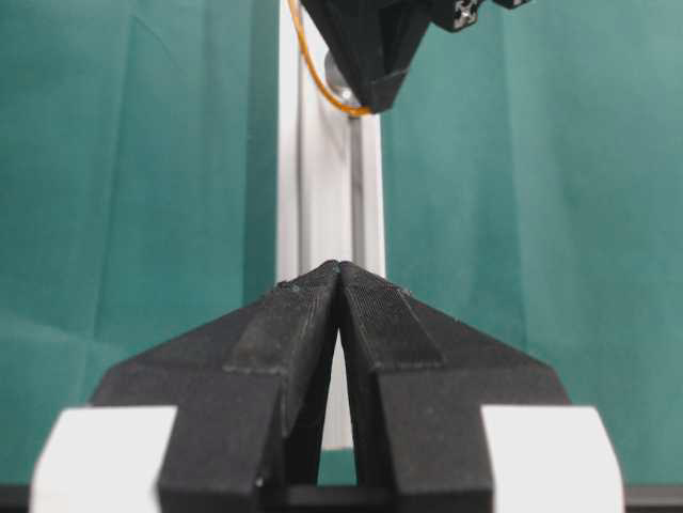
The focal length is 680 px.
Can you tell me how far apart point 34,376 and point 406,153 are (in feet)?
0.79

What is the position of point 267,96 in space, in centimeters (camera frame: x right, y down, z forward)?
(-3.8, -9.5, 41.4)

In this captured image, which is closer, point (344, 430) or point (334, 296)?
point (334, 296)

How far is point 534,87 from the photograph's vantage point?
1.369 feet

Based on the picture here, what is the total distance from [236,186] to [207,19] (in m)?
0.12

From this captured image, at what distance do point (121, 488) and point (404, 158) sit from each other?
0.36 meters

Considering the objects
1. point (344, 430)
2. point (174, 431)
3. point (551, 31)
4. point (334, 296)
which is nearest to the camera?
point (174, 431)

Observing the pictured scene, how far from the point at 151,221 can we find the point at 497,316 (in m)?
0.20

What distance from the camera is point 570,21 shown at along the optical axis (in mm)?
436

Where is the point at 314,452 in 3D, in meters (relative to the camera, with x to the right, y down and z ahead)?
(-0.002, 0.027, 0.091)

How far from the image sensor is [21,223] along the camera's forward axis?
0.39 meters

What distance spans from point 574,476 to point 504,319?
326 millimetres

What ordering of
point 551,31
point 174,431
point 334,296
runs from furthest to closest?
1. point 551,31
2. point 334,296
3. point 174,431

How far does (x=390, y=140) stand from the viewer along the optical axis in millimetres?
403

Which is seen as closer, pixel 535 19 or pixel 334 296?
pixel 334 296

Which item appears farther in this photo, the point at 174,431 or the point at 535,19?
the point at 535,19

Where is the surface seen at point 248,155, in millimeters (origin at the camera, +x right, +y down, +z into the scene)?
(-48, -57, 400)

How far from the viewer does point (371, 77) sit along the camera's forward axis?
24.1cm

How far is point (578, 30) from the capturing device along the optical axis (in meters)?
0.43

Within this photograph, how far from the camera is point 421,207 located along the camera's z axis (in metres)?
0.39

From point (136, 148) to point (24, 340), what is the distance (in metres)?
0.13

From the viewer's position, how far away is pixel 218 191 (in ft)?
1.29

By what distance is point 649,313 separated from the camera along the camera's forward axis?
0.36m
